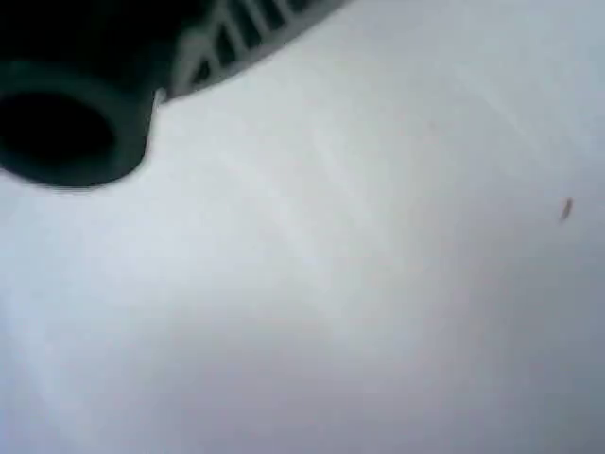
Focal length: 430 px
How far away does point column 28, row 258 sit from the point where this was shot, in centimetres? Somewhere near 22.3 cm.
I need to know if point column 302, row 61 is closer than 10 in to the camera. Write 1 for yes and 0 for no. 1
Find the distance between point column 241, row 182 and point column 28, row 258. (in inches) I get 4.8 in.
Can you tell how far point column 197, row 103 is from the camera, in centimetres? Around 17.6 cm.
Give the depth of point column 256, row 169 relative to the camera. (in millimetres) 190 mm.
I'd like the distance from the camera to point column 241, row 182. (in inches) The depth is 7.6 in.
